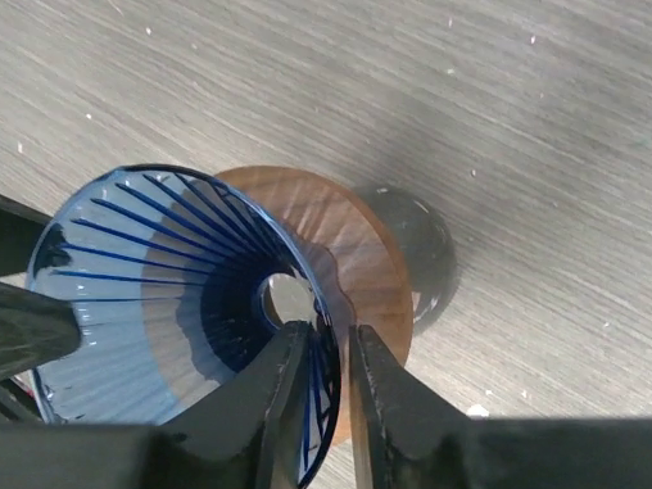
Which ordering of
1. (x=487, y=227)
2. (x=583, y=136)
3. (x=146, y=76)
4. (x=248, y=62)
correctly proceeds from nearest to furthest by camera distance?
(x=583, y=136) → (x=487, y=227) → (x=248, y=62) → (x=146, y=76)

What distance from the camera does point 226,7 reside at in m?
0.340

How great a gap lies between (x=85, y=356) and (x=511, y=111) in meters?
0.228

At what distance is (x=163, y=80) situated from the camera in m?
0.361

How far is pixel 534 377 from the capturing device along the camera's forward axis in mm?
291

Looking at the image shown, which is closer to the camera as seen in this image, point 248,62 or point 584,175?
point 584,175

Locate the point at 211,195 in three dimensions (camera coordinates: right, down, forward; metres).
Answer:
(-0.031, -0.013, 0.154)

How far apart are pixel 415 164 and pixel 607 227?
0.103m

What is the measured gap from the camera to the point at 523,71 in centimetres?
28.1

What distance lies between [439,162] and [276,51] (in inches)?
4.60

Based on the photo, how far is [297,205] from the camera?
0.176m

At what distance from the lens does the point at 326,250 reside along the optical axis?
0.569ft

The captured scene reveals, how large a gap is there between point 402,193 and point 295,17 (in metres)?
0.119

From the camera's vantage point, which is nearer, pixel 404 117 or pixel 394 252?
pixel 394 252

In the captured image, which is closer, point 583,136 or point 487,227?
point 583,136

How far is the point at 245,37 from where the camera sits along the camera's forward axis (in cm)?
33.7

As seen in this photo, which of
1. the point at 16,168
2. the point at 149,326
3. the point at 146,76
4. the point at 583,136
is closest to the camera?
the point at 149,326

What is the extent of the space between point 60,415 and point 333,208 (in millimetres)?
100

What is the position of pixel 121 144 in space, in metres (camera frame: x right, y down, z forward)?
(-0.137, -0.067, 0.378)

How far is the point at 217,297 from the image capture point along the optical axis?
19.7 cm

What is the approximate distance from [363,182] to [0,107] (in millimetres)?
288

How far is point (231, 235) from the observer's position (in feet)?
0.588

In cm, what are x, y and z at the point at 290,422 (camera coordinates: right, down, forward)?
(-0.6, 3.1, 9.6)
